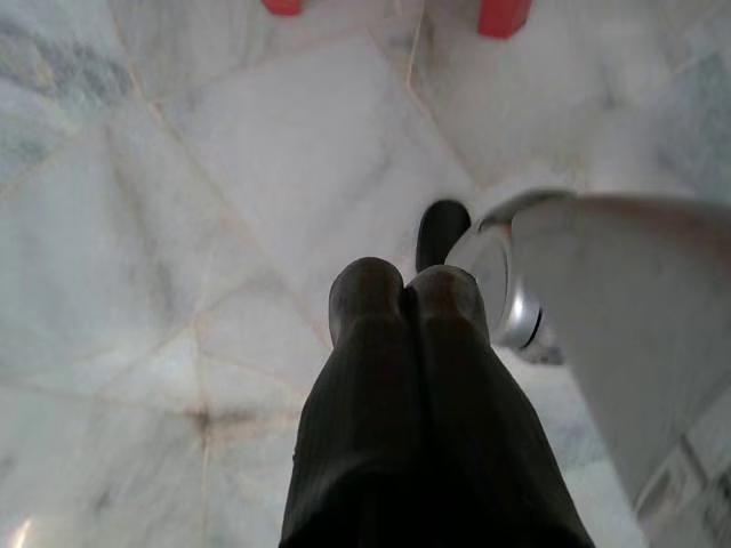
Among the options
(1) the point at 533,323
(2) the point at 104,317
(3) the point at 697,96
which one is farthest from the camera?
(2) the point at 104,317

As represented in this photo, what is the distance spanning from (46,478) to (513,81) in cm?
90.1

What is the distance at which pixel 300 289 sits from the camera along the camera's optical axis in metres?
0.647

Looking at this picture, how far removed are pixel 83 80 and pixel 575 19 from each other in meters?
0.660

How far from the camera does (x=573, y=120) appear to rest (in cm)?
60.6

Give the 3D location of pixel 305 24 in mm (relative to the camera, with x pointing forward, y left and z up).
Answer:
(604, 82, 328)

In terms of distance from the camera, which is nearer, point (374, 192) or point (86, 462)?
point (374, 192)

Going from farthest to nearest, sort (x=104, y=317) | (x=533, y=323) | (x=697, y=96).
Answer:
(x=104, y=317)
(x=697, y=96)
(x=533, y=323)

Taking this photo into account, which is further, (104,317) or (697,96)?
(104,317)

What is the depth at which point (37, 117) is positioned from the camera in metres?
0.640

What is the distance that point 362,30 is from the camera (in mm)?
603

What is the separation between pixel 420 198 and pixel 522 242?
1.332ft

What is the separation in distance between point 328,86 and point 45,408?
2.083 ft

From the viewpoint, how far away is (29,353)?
0.687m

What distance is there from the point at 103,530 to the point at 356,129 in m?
0.722

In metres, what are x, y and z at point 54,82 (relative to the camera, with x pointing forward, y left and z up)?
(0.632, 0.431, 0.263)

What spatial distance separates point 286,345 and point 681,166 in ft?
1.931

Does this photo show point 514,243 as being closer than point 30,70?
Yes

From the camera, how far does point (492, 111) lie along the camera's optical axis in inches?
23.95

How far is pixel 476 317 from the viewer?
3.36 inches

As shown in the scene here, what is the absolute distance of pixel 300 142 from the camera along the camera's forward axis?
623 millimetres

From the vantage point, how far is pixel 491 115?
609 mm

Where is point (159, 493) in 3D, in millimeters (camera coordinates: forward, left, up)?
(702, 318, -336)
